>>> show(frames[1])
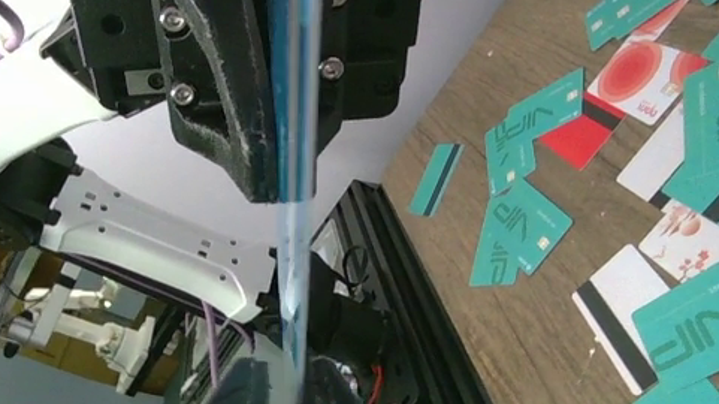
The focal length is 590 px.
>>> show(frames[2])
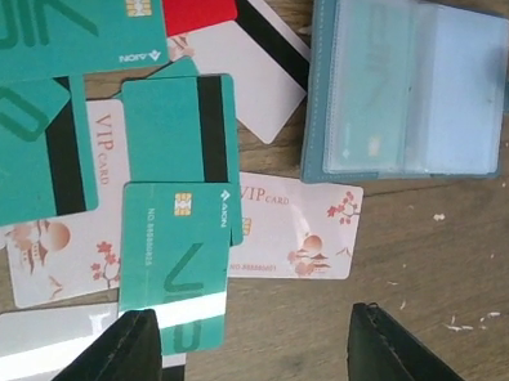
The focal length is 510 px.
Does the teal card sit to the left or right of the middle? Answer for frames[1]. right
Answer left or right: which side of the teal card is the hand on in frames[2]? right
